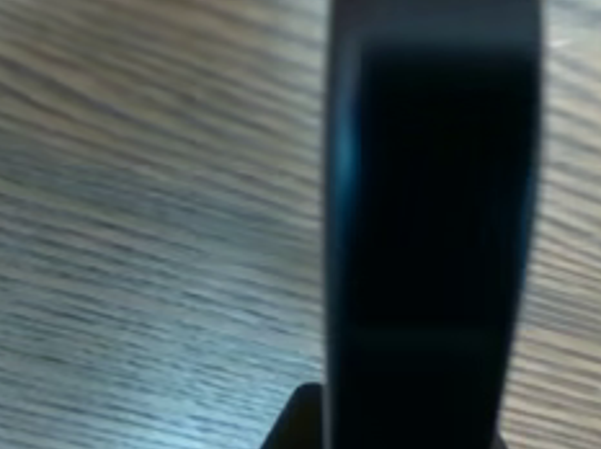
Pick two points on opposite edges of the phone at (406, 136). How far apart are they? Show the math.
Physical size ≈ 1.2 cm
Endpoints: (326, 136), (537, 136)
Size in the image = 537 - 326 = 211 px
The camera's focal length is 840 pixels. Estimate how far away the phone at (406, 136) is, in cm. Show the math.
Distance = focal length * physical size / size in the image = 840 * 1.2 / 211 = 4.8 cm
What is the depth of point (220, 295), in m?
0.19
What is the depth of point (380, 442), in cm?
5.4
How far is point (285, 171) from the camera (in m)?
0.19
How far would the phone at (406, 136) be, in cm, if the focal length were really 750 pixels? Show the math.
Distance = focal length * physical size / size in the image = 750 * 1.2 / 211 = 4.3 cm
